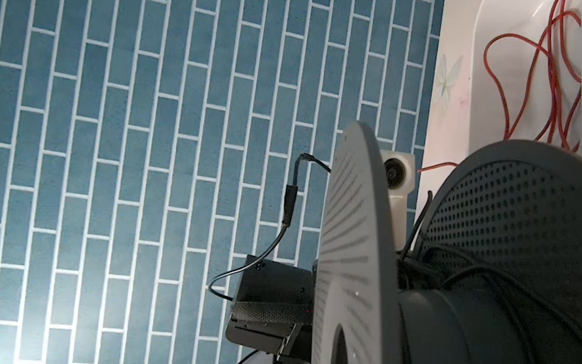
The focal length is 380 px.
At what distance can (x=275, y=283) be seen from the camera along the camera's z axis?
1.030 feet

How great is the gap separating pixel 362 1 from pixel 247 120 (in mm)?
320

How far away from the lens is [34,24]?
2.447 feet

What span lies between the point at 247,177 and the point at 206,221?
107mm

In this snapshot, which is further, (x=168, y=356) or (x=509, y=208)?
(x=168, y=356)

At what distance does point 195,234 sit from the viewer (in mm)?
749

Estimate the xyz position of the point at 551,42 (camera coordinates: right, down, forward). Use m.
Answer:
(0.261, -0.132, 0.339)

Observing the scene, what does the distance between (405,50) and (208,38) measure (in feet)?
1.25

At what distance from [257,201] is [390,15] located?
44.0cm

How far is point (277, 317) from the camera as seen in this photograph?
309mm

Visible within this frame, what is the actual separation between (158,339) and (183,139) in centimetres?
34.7

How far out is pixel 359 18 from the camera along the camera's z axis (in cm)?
75.2

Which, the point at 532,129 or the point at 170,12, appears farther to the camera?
the point at 170,12

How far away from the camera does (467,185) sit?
175 mm

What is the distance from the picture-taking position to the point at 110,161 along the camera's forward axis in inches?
29.41

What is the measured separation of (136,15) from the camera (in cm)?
74.7

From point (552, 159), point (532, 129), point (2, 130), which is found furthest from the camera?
point (2, 130)

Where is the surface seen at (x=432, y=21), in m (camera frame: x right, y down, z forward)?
(0.297, -0.312, 0.753)

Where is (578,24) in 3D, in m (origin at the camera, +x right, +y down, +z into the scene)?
(0.266, -0.137, 0.308)

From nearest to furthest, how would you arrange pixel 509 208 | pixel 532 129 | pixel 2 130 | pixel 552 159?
pixel 552 159 < pixel 509 208 < pixel 532 129 < pixel 2 130

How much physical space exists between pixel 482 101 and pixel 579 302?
0.32 m

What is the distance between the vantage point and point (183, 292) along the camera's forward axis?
0.75 metres

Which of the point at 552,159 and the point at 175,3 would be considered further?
the point at 175,3
